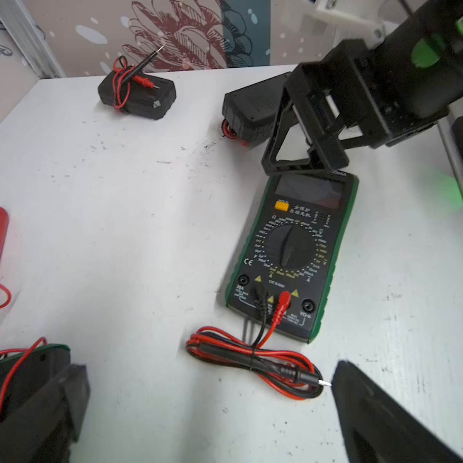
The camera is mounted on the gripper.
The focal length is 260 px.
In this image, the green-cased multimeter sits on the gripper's right.
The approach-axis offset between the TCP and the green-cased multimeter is 5 in.
